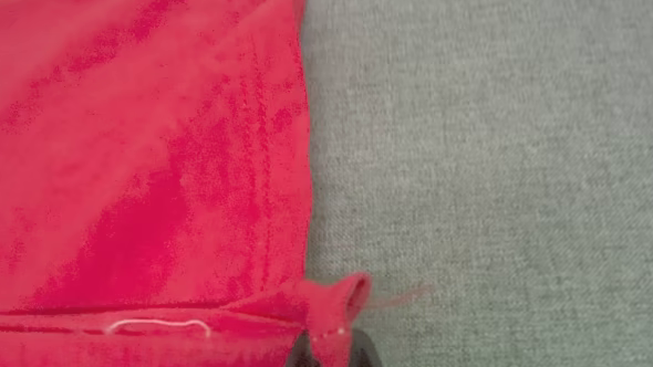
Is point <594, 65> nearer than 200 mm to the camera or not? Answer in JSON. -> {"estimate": true}
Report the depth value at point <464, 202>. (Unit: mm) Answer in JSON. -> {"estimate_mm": 149}
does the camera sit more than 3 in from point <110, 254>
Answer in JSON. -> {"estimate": true}
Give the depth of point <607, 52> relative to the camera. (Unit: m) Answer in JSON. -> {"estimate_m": 0.171}
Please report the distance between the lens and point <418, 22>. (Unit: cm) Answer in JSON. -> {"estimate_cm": 19.1}
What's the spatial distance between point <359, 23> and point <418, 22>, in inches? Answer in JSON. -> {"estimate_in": 0.8}
